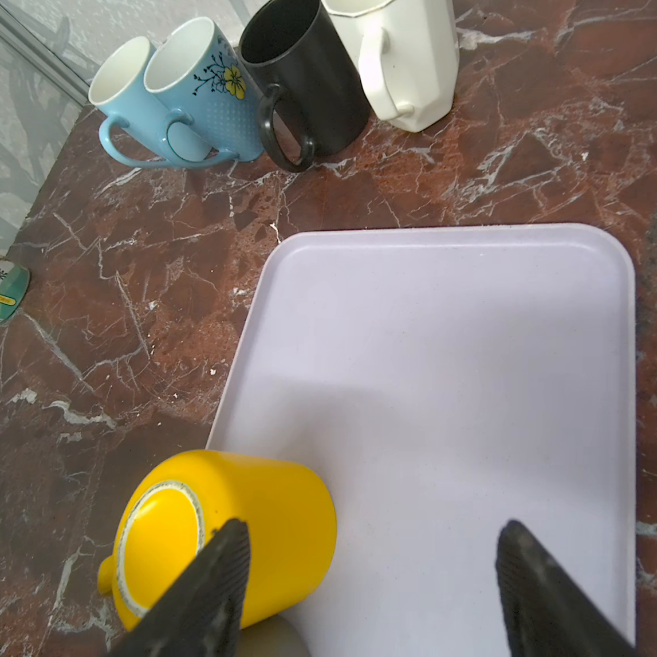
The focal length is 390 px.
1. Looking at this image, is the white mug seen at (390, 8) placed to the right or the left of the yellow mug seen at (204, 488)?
Right.
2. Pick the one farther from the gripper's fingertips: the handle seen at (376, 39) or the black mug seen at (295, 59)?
The black mug.
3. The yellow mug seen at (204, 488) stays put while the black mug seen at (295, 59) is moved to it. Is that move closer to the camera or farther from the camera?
Closer.
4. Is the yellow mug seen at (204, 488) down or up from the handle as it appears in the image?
Down.
